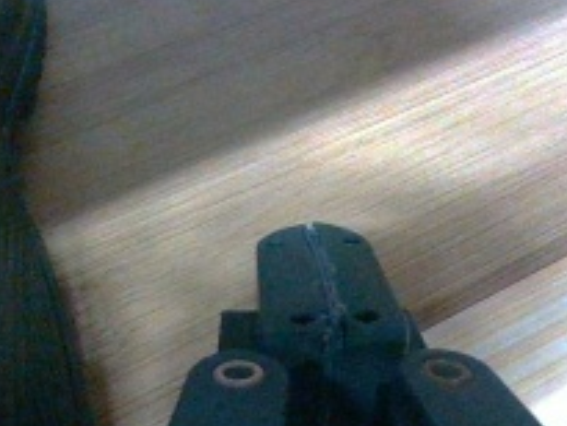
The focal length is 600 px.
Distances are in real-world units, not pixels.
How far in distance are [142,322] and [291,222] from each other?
37 mm

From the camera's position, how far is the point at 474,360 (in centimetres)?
7.2

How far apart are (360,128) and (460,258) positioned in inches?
1.54

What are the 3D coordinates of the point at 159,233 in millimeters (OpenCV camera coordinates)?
(-26, 4, 124)

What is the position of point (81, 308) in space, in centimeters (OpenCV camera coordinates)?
(-3.9, 1.9, 11.3)

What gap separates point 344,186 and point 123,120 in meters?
0.06

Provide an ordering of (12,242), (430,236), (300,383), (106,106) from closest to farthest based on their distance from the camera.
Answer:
(300,383)
(12,242)
(430,236)
(106,106)

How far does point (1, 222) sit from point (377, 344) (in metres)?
0.06

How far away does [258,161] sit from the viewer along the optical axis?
135 mm

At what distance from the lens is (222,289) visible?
11.5 cm

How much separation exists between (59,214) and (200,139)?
0.04 metres

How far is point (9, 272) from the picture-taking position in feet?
0.29

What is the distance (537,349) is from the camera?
0.11m

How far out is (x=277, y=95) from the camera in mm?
147

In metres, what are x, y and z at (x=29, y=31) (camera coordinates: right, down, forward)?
(-0.066, -0.047, 0.155)

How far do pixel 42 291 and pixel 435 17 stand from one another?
0.12m

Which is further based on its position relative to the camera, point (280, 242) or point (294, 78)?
point (294, 78)

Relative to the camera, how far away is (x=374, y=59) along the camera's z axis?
0.506ft

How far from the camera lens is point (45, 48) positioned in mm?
161

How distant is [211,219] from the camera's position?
125 millimetres

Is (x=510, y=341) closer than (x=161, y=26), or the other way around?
(x=510, y=341)

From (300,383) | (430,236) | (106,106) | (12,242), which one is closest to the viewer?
(300,383)

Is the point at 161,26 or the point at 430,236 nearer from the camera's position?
the point at 430,236
